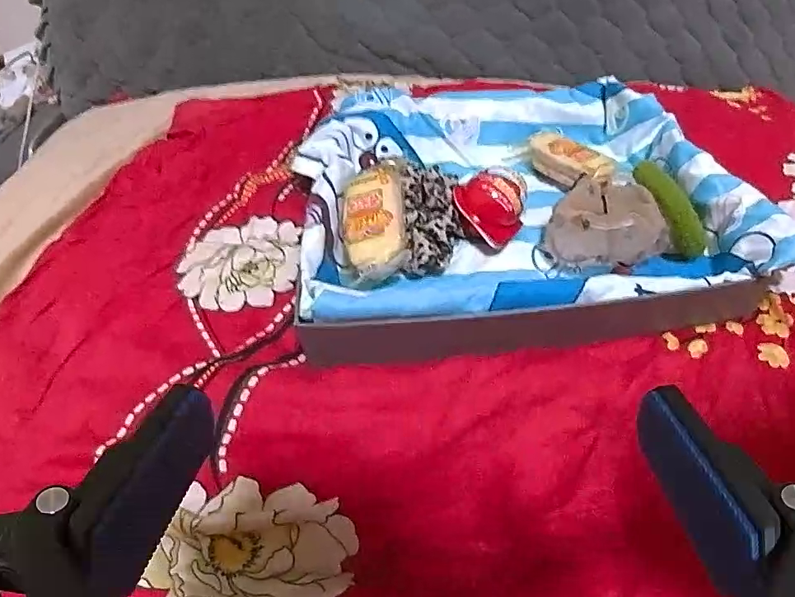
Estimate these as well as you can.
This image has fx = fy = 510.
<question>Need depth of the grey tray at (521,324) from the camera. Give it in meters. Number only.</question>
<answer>0.274</answer>
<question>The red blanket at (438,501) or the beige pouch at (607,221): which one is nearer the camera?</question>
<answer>red blanket</answer>
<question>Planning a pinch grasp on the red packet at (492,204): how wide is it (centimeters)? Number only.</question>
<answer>4.6</answer>
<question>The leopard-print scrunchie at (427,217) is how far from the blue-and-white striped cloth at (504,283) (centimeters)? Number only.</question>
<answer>9.9</answer>
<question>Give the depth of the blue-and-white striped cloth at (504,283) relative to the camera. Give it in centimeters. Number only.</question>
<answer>27.2</answer>
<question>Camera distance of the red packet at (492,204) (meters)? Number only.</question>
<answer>0.338</answer>
